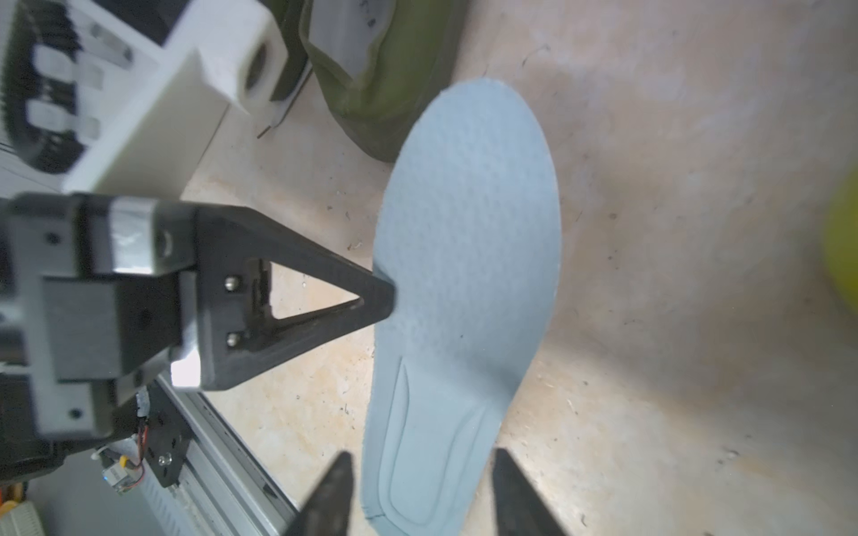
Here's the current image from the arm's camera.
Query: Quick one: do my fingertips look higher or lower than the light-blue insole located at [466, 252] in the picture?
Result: lower
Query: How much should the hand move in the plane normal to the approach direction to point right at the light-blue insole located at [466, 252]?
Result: right: 1.6 centimetres and up: 4.4 centimetres
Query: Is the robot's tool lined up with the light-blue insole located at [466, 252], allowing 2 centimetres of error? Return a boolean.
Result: false
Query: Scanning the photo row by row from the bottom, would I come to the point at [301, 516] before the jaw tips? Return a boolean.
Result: true
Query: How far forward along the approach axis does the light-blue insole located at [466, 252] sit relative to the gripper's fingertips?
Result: 5.2 centimetres
